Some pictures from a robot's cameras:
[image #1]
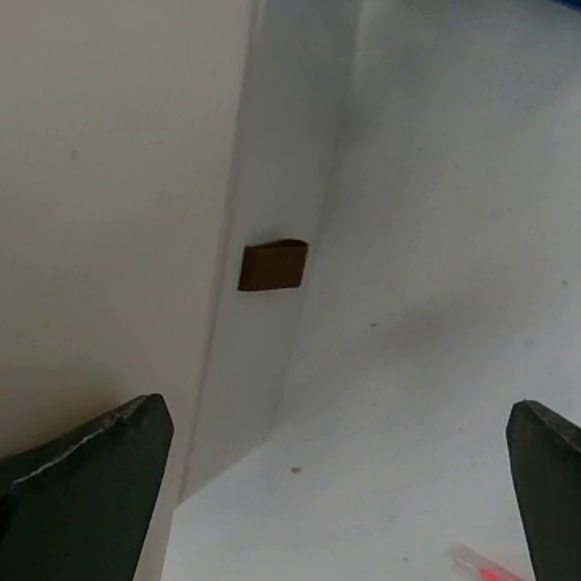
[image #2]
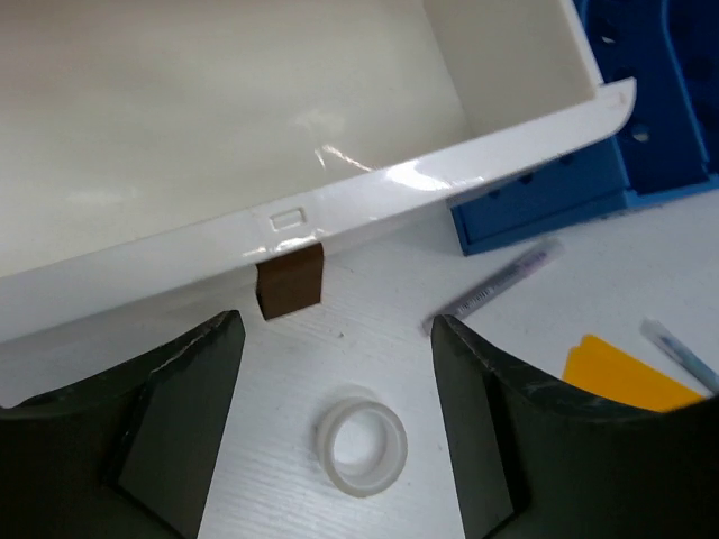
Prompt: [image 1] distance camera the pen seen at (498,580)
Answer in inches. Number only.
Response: 12.8

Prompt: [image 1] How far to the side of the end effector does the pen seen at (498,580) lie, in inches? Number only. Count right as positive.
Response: 3.1

